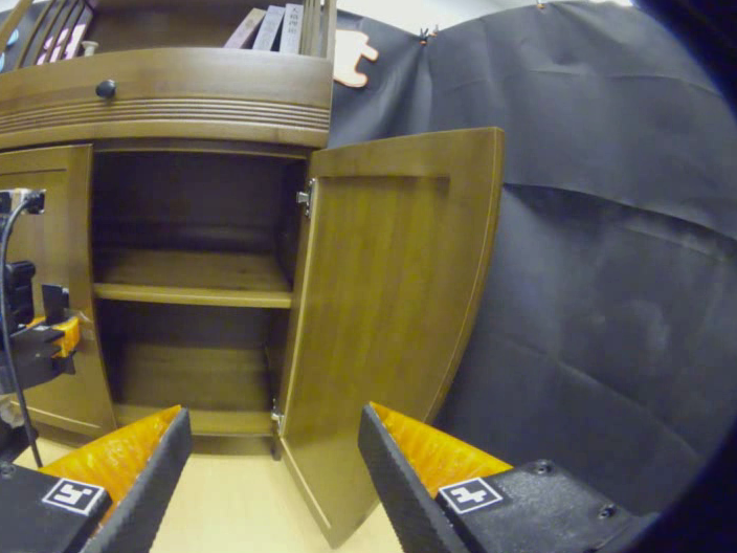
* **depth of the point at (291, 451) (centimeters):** 46.3
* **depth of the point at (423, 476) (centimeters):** 9.4
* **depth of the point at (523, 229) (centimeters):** 76.1
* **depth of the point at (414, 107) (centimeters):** 103.8
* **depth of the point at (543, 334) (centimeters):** 69.4
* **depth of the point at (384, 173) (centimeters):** 25.9
